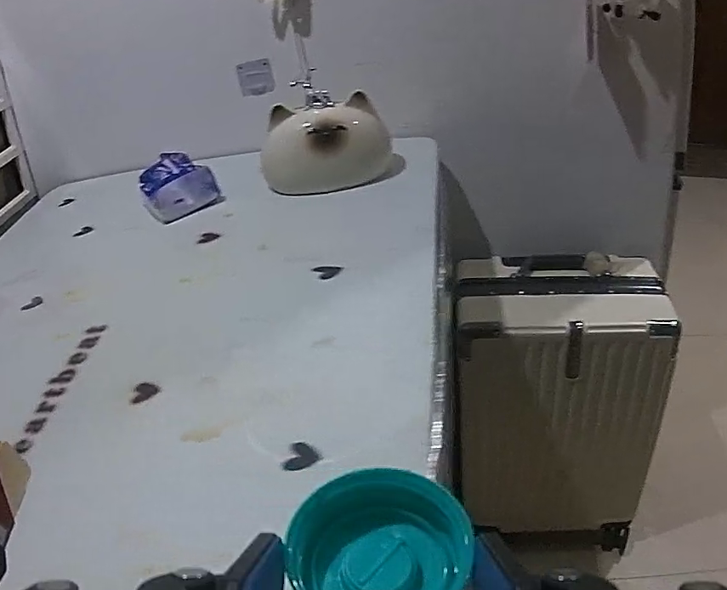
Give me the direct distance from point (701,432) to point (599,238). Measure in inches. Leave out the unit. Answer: 26.1
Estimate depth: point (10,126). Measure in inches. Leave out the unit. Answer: 39.7
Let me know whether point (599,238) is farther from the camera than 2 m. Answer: no
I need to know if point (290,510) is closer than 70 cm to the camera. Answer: yes
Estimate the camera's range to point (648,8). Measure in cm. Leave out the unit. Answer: 77.2
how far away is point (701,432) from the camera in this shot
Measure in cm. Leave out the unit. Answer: 134.5
